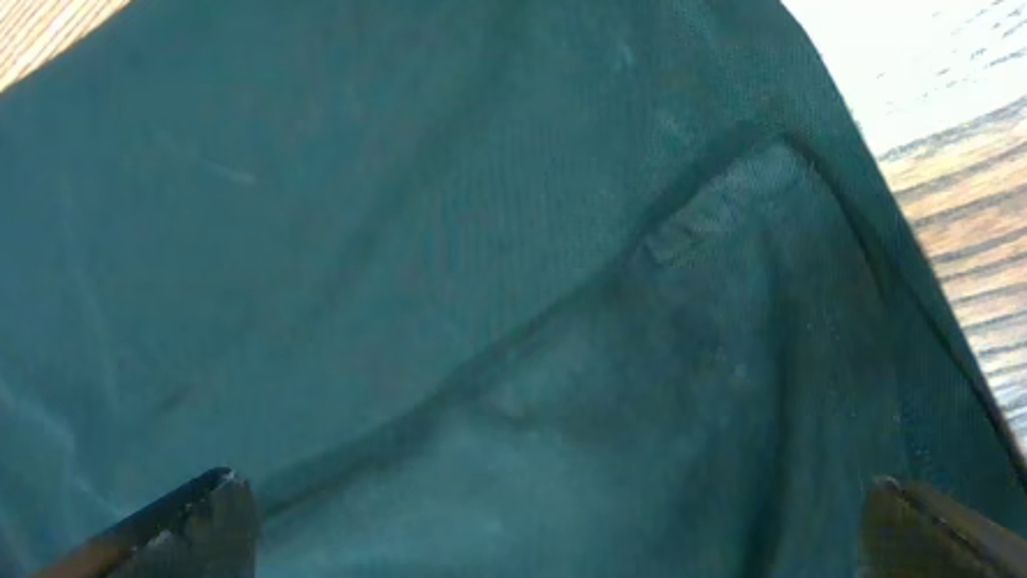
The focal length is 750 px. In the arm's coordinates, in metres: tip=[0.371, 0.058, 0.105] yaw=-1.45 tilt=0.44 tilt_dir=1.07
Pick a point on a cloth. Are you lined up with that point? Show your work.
Cloth: at (419, 236)
Going straight down, the gripper lands at: (710, 298)
Error right in the image ≈ -0.089 m
Error up in the image ≈ 0.010 m
Image right, in the arm's axes = (cos(yaw), sin(yaw)) = (cos(-1.45), sin(-1.45)) = (0.121, -0.993)
Image up, in the arm's axes = (-sin(yaw), cos(yaw)) = (0.993, 0.121)
Move = error right × image right + error up × image up = -0.089 × (0.121, -0.993) + 0.010 × (0.993, 0.121) = (-0.001, 0.090) m
Target = tip + move = (0.371, 0.058) + (-0.001, 0.090) = (0.370, 0.148) m
Length of the move = √((-0.001)² + 0.090²) = 0.090 m
Lined up (within 0.02 m)? 0.090 ≥ 0.02, so no
